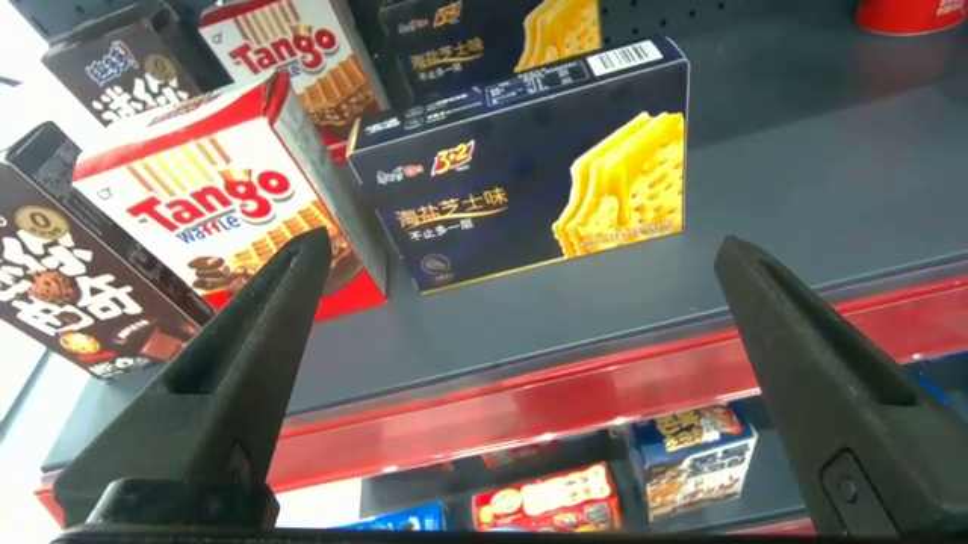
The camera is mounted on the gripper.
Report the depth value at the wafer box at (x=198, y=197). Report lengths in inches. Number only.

8.9

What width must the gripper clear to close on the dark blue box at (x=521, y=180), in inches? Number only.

4.1

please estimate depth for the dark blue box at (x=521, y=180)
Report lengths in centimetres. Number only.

25.1

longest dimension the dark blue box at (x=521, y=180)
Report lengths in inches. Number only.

6.3

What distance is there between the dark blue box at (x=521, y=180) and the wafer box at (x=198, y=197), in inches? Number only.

6.0

